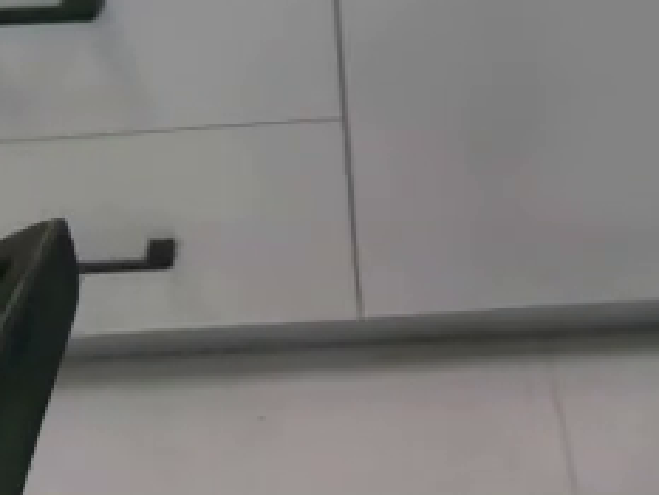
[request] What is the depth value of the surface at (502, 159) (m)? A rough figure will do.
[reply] 0.65 m from the camera.
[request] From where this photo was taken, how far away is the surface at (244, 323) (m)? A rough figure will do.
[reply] Its depth is about 0.78 m.
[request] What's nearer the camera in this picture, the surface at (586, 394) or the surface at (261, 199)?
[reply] The surface at (261, 199) is closer to the camera.
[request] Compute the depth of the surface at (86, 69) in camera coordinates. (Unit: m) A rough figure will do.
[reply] It's 0.58 m away.
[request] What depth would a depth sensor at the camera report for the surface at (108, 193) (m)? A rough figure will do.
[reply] About 0.66 m from the camera.
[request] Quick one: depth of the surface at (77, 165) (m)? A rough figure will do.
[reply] Close to 0.63 m.
